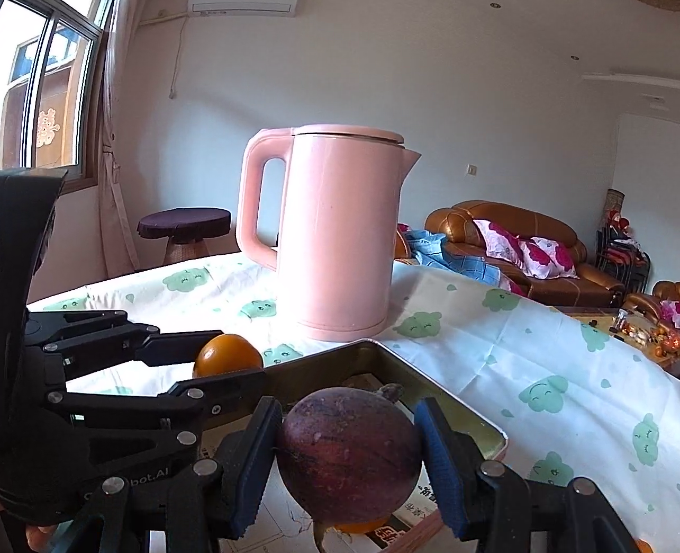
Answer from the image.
what's the real distance the round purple fruit at (x=351, y=451) to pixel (x=449, y=350)
No need to be exact. Tell me briefly.
About 30cm.
Work out how far pixel (x=145, y=357) is from pixel (x=434, y=60). No need to be exact. Tell me briefly.
Somewhere around 298cm.
Tell me how far into the scene the round purple fruit at (x=351, y=451) sits, measured from the camera. No need to be exact. Tell me briefly.
About 8cm from the camera.
Please compute the straight-line distance between pixel (x=578, y=183) and pixel (x=467, y=127). No need to be exact. Tell me briefly.
I'd say 176cm.
